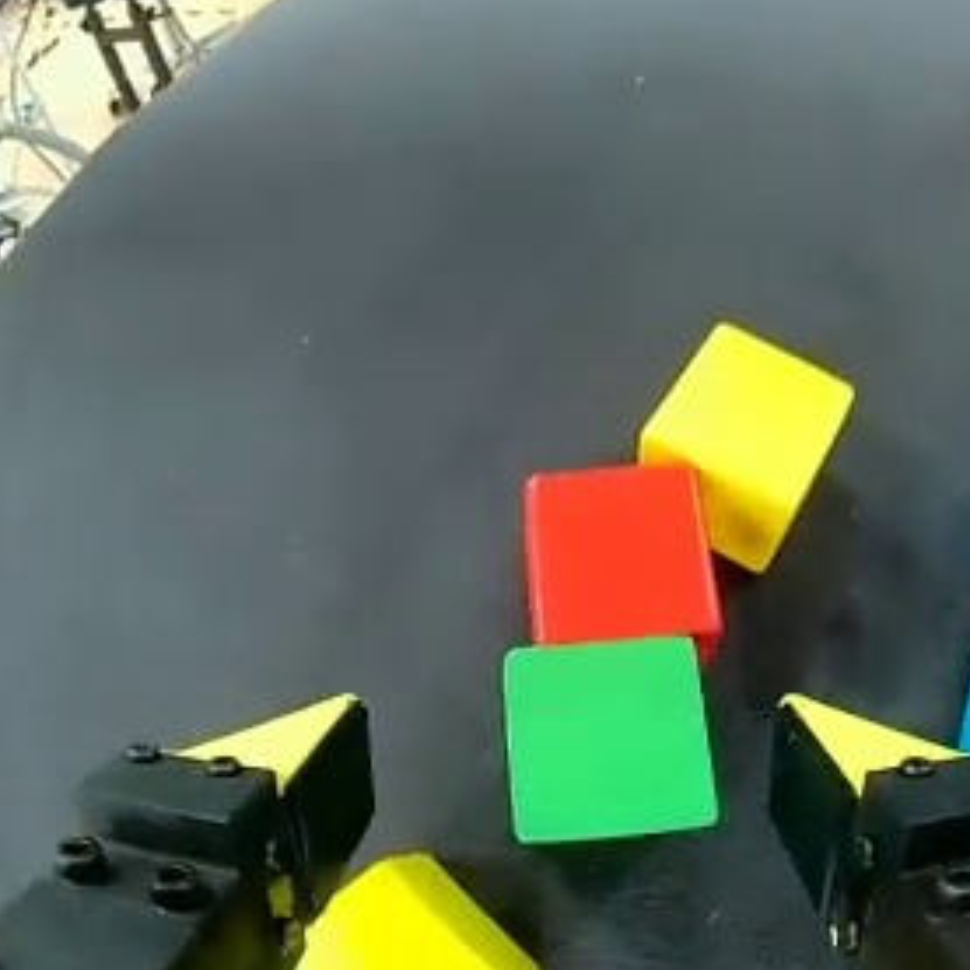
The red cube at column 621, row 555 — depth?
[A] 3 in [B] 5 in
[B]
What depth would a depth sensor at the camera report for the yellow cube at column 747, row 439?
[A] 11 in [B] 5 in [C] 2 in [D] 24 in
[B]
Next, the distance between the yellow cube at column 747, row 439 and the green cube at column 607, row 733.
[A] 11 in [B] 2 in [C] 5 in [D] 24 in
[B]
